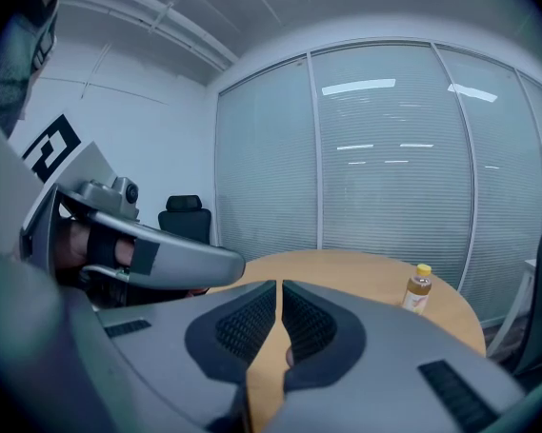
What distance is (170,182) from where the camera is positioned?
1.270 m

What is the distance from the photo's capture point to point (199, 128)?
142.0cm

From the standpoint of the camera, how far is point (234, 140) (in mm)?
1255

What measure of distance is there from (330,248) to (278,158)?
2.547ft

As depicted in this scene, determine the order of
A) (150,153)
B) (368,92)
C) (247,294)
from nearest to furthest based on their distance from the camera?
(247,294)
(368,92)
(150,153)

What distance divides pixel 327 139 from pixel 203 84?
1.775 m

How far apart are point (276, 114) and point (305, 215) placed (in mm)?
850

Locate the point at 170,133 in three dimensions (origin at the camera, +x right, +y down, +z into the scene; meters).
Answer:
(-1.038, -0.836, 1.188)

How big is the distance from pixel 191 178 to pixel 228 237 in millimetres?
757

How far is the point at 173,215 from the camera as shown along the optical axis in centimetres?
125.4

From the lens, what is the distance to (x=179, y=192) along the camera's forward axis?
1.352 meters

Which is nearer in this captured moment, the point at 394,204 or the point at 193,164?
the point at 394,204

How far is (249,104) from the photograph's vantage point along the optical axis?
1130mm

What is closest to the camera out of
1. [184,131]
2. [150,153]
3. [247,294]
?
[247,294]

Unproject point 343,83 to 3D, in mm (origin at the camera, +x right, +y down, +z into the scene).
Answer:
(511, -959, 724)

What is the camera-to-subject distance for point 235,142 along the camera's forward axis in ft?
4.106

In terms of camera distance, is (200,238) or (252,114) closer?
(252,114)

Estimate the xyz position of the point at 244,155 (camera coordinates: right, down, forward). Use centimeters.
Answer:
(-24.3, -54.5, 121.8)

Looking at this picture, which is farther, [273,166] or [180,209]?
[180,209]

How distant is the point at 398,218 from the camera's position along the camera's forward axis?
70.2cm

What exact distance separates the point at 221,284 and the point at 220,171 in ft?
4.835

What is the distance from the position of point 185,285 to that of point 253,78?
5.618 feet

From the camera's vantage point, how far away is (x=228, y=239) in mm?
1450
